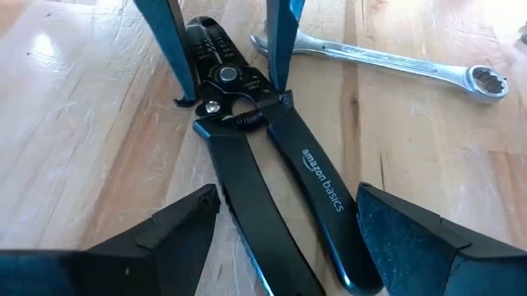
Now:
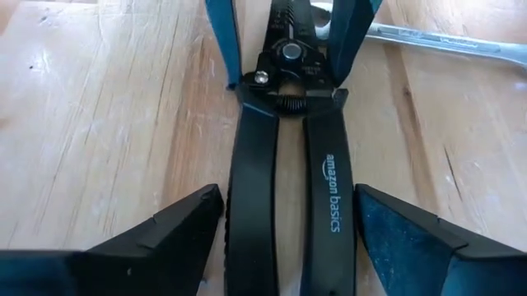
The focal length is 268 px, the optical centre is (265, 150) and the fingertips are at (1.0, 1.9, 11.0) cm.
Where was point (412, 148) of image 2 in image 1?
[348, 151]
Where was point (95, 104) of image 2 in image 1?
[73, 88]
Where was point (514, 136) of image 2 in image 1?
[451, 150]
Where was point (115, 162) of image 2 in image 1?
[77, 138]
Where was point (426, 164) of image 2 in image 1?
[359, 167]
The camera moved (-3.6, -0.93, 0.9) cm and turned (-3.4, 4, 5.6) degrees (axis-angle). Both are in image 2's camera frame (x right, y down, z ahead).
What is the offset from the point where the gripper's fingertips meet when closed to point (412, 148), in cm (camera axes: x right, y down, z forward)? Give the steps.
Same point in image 1: (348, 151)
Lens distortion: small
Corrected for the turn = (348, 151) rotated by (3.4, -4, -5.6) degrees = (327, 128)
Parallax in x = 327 − 412 = -85 px
Pixels from centre = 327 − 265 = 62 px
Depth = (focal length × move right − pixels from centre × move ahead) ÷ parallax = (268 × (-3.6) − 62 × 0.9) ÷ (-85) = (-964.8 − 55.8) ÷ (-85) = -1020.6 ÷ (-85) = 12.0 cm
Right of the camera = (x − centre x) × depth ÷ focal length = (412 − 265) × 12.0 ÷ 268 = 6.6 cm
Down from the camera = (y − centre y) × depth ÷ focal length = (148 − 150) × 12.0 ÷ 268 = -0.1 cm
From the fingertips = (right, down, depth) − fingertips = (6.6, -0.1, 12.0) − (1.0, 1.9, 11.0) = (5.6, -2.0, 1.0) cm
Between the fingers? no
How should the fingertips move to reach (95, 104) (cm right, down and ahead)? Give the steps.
Same point in image 1: (73, 88)
Lens distortion: small
Corrected for the turn = (73, 88) rotated by (3.4, -4, -5.6) degrees = (34, 88)
Parallax in x = 34 − 95 = -61 px
Pixels from centre = 34 − 265 = -231 px
Depth = (focal length × move right − pixels from centre × move ahead) ÷ parallax = (268 × (-3.6) − (-231) × 0.9) ÷ (-61) = (-964.8 − (-207.9)) ÷ (-61) = -756.9 ÷ (-61) = 12.4 cm
Right of the camera = (x − centre x) × depth ÷ focal length = (95 − 265) × 12.4 ÷ 268 = -7.9 cm
Down from the camera = (y − centre y) × depth ÷ focal length = (104 − 150) × 12.4 ÷ 268 = -2.1 cm
From the fingertips = (right, down, depth) − fingertips = (-7.9, -2.1, 12.4) − (1.0, 1.9, 11.0) = (-8.9, -4.0, 1.4) cm
Between the fingers? no
